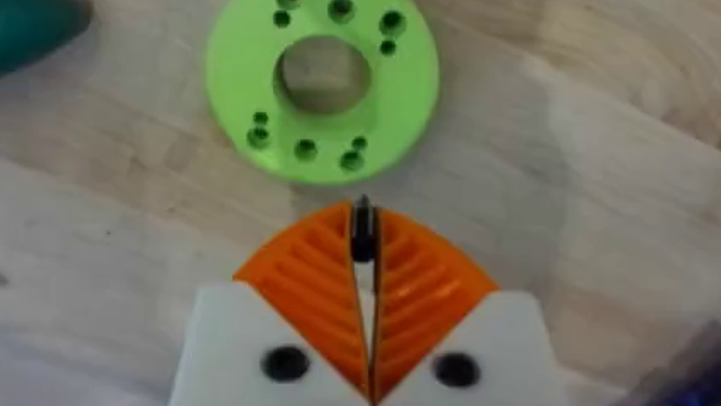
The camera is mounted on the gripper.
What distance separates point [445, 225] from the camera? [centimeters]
It's roughly 29.3cm from the lens.

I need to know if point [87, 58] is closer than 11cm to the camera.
No

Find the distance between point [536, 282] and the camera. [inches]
Roughly 12.2in.

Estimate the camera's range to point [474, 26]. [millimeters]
That's 248mm.

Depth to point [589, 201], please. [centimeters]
Approximately 28.9cm.

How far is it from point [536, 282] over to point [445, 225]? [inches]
Approximately 2.3in.

